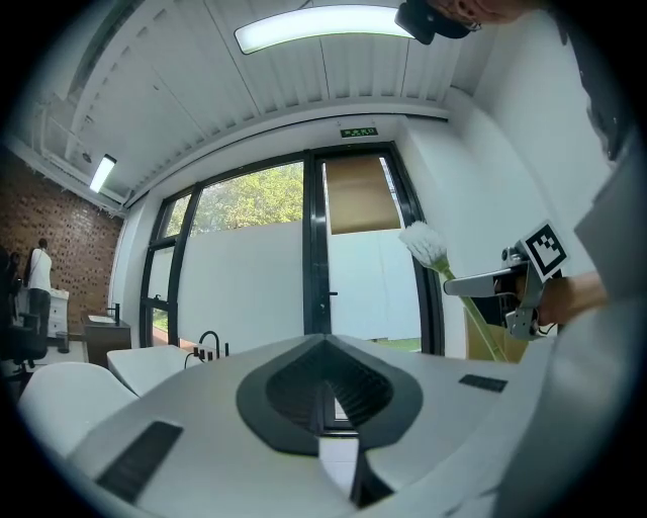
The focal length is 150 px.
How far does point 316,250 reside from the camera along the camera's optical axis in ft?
4.40

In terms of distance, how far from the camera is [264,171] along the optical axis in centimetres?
179.7

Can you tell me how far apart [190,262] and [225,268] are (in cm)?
66.4

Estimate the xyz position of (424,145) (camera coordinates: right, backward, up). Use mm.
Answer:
(927, -1087, 1046)

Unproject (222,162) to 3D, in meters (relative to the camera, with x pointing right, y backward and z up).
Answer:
(-1.427, -1.705, 1.328)

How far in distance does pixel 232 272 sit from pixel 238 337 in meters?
0.66

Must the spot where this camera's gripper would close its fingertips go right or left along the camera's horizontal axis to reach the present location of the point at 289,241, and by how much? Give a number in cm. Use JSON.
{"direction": "left", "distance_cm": 34.7}

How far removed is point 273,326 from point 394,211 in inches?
61.30

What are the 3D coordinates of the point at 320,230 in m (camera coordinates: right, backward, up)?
(-0.035, -1.398, 0.248)

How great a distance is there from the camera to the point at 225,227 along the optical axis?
1633mm

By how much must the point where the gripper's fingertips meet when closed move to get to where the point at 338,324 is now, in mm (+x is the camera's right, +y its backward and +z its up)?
(102, -1077, -499)

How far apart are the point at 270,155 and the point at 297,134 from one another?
1.590 ft

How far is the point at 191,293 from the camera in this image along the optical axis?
4.790 ft

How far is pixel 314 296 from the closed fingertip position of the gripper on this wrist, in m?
1.14

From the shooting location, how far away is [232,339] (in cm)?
125.4

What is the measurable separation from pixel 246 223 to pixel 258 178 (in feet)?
2.18

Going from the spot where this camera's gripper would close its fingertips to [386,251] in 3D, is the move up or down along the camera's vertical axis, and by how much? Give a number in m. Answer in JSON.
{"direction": "up", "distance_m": 0.102}

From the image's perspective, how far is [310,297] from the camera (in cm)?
119.7

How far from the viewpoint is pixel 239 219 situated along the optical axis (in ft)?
5.36

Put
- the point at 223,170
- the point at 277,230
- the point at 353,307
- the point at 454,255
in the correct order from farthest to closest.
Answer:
1. the point at 223,170
2. the point at 277,230
3. the point at 353,307
4. the point at 454,255

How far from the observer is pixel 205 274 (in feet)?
4.91

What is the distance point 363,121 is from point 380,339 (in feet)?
7.28

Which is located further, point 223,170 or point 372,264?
point 223,170

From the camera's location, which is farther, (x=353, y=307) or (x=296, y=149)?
(x=296, y=149)

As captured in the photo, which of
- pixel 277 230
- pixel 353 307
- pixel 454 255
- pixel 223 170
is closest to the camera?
pixel 454 255

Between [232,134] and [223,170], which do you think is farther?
[223,170]

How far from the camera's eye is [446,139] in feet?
3.34
